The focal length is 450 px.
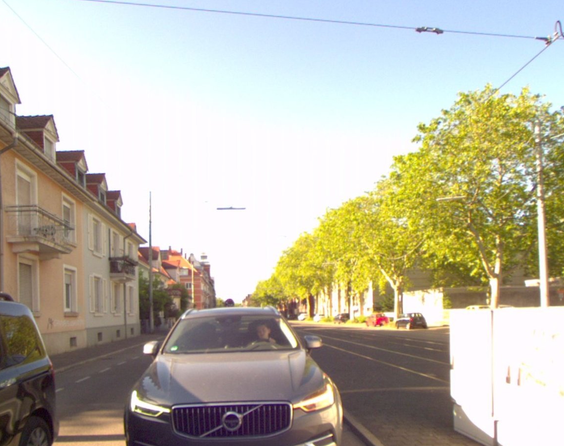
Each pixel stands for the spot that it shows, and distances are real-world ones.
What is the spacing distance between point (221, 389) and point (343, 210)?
49.6 m

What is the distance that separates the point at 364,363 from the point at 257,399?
10.4 meters

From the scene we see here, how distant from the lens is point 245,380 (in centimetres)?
383

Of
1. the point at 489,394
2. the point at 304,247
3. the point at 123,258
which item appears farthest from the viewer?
the point at 304,247

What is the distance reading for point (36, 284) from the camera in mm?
15608

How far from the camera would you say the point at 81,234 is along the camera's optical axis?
20.9m

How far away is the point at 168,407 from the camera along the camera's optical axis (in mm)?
3340

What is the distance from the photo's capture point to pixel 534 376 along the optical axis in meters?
3.84

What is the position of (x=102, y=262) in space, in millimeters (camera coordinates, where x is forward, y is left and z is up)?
(24230, 10175, -2133)

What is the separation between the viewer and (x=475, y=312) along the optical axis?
37.7m

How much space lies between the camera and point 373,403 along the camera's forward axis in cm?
741

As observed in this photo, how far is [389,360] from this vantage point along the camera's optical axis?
44.7 feet

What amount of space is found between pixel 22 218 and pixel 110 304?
1081 cm

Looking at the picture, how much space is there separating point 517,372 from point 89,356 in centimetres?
1681

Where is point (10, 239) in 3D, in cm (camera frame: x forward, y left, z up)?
(1359, 873, -46)

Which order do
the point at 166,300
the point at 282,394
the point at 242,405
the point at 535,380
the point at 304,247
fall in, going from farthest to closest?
the point at 304,247, the point at 166,300, the point at 535,380, the point at 282,394, the point at 242,405

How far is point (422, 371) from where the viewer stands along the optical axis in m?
11.1

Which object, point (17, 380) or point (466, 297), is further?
point (466, 297)

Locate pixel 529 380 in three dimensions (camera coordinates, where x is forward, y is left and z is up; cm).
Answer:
(389, -207, -135)

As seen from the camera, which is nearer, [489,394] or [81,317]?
[489,394]

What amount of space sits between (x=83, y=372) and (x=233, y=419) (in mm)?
11860

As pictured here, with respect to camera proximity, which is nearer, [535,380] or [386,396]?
[535,380]

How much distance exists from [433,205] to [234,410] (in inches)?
1126
